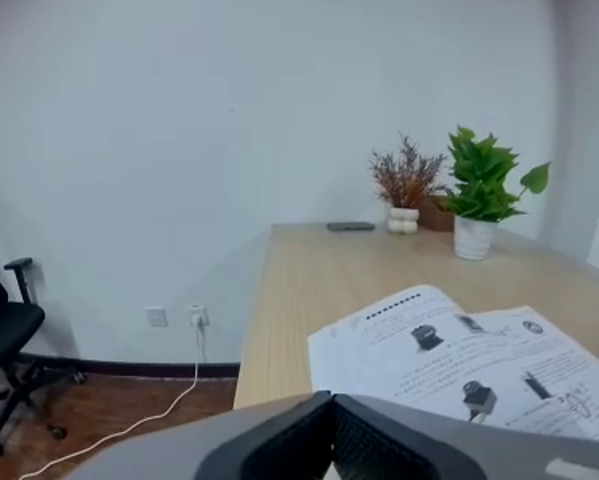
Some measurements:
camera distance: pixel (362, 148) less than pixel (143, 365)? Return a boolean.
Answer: True
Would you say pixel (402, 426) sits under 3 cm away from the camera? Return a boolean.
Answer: False
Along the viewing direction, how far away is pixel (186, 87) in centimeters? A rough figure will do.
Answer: Approx. 75 cm.
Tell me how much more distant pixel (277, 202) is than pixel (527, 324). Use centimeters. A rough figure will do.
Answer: Approx. 63 cm.
